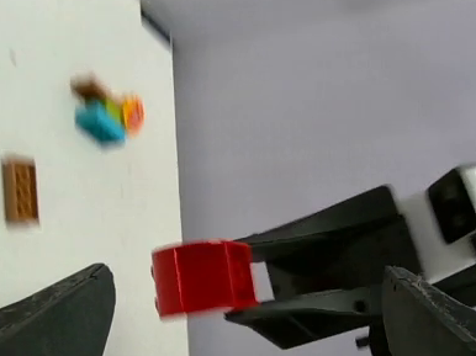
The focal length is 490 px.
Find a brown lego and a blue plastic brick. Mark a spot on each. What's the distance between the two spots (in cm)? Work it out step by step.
Brown lego: pixel (19, 171), depth ≈ 47.1 cm
Blue plastic brick: pixel (93, 118), depth ≈ 57.8 cm
Difference in the image plane ≈ 8.2 cm
Depth difference = 57.8 − 47.1 = 10.7 cm
Distance = √(difference in the image plane² + depth difference²) = √(8.2² + 10.7²) = 13.5 cm
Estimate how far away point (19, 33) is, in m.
0.503
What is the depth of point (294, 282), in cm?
32.9
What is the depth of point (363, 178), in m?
0.836
